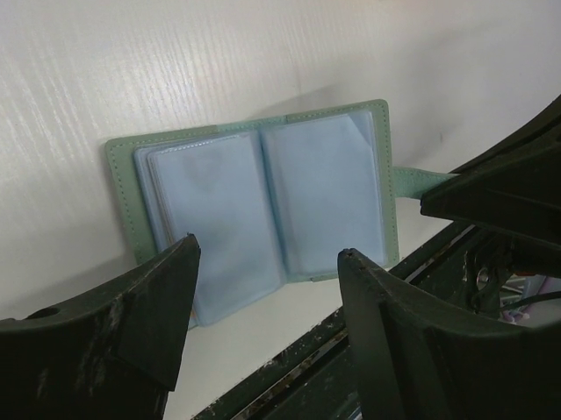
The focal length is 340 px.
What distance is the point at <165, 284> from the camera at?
113 mm
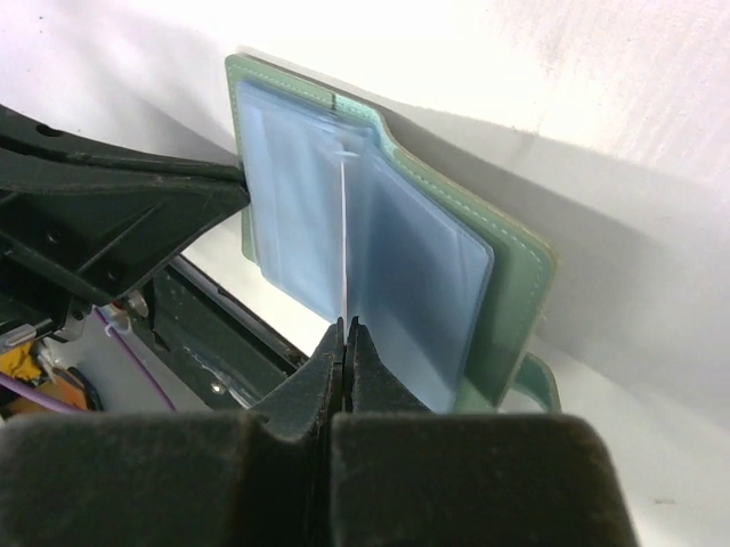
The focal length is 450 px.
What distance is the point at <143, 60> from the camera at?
229 mm
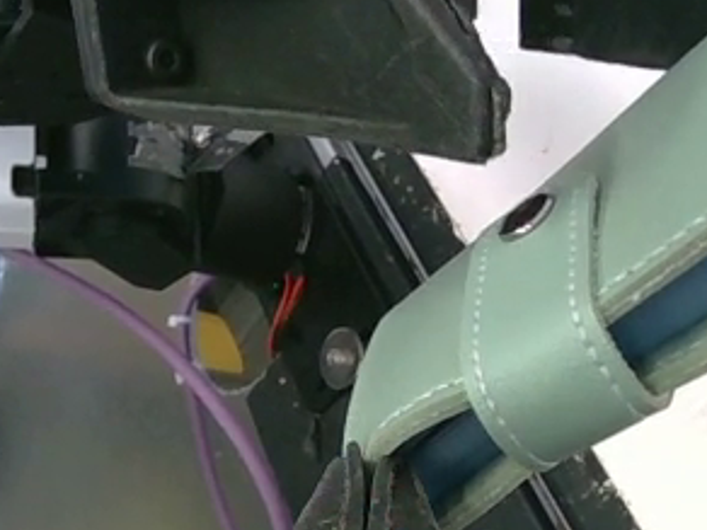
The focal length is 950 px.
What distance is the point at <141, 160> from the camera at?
404 mm
